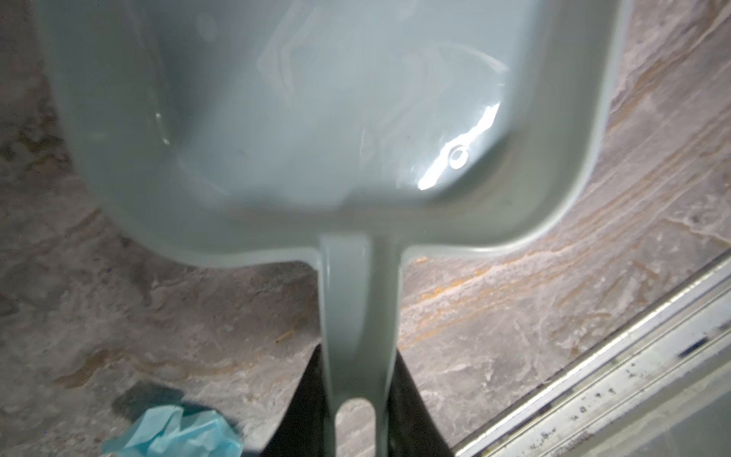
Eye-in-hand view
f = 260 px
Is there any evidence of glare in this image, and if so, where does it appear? Yes, a bright reflection appears on the glossy inner surface of the large pale object, towards its right side.
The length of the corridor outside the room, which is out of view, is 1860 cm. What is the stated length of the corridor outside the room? The stated length of the corridor is 1860 cm.
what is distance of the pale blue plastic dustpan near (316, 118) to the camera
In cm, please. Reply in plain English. Roughly 7.4 cm from the viewpoint.
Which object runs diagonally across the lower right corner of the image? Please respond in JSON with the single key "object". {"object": "metal rail"}
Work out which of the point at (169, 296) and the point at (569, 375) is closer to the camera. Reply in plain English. The point at (169, 296) is nearer.
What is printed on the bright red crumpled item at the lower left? The crumpled item is light blue, not red.
